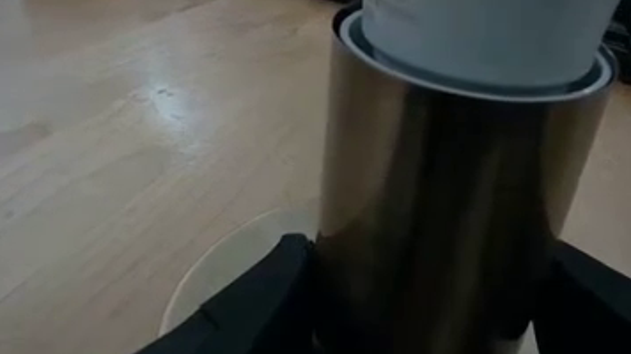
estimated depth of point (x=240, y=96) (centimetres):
25.2
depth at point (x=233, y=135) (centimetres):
22.2
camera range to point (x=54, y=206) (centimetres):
17.1
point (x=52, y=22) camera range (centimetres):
28.7
